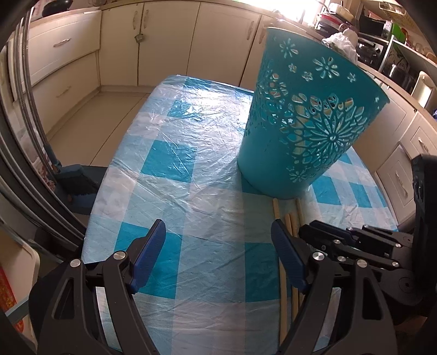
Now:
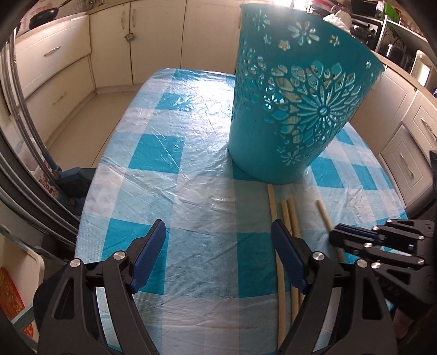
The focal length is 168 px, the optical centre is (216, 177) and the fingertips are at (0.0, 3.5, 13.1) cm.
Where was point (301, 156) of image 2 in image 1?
[307, 175]
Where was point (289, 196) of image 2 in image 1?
[292, 211]
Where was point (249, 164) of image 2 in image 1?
[258, 179]
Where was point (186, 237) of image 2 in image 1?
[198, 245]
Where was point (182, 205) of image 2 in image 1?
[194, 213]
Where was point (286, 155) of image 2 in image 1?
[294, 173]
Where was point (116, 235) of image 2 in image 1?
[128, 239]
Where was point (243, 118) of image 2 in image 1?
[258, 136]
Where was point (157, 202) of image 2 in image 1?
[170, 209]
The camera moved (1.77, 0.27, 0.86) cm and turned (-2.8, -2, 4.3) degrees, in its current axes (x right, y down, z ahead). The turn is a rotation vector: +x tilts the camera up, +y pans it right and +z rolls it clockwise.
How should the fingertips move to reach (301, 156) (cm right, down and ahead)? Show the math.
In image 1: (307, 175)
Lens distortion: too large to triangulate
Estimated depth ≈ 13.7 cm
Right of the camera ≈ 7.6 cm
Down from the camera ≈ -1.9 cm
From the fingertips = (right, down, depth) - fingertips = (7.6, -1.9, 13.7) - (0.0, 3.5, 13.1) = (7.6, -5.4, 0.6) cm
Between the fingers? no
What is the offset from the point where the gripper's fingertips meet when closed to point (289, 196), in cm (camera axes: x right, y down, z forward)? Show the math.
In image 1: (292, 211)
Lens distortion: too large to triangulate
Estimated depth ≈ 16.9 cm
Right of the camera ≈ 7.9 cm
Down from the camera ≈ 2.1 cm
From the fingertips = (right, down, depth) - fingertips = (7.9, 2.1, 16.9) - (0.0, 3.5, 13.1) = (7.9, -1.4, 3.8) cm
Between the fingers? no
